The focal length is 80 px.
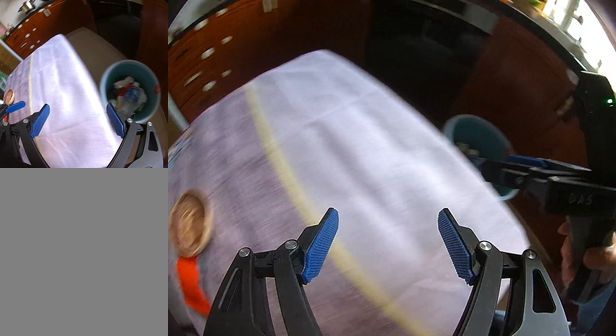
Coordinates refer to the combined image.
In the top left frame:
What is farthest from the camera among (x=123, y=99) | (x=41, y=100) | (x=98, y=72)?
(x=98, y=72)

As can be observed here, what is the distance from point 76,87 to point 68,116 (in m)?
0.084

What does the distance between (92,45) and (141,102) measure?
2.879 feet

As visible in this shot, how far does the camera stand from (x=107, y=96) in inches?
13.73

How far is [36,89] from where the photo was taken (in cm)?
26.4

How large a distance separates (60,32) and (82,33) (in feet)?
1.223

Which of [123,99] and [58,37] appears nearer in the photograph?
[123,99]

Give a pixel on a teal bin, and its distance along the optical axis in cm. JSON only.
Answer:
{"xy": [130, 90], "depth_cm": 30.7}

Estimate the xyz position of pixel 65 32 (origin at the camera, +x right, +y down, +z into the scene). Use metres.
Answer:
(-0.308, -0.886, 1.130)

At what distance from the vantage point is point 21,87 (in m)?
0.305

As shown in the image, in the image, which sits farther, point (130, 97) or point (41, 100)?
point (130, 97)

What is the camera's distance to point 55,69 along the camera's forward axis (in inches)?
10.87

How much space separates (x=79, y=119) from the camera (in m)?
0.179

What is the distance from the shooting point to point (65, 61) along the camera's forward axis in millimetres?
277

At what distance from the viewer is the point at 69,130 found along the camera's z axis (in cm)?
17.4

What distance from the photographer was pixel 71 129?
0.173 meters

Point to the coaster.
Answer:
(8, 97)

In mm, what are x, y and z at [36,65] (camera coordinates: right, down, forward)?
(-236, -94, 335)

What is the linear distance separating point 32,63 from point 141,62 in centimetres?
74.3
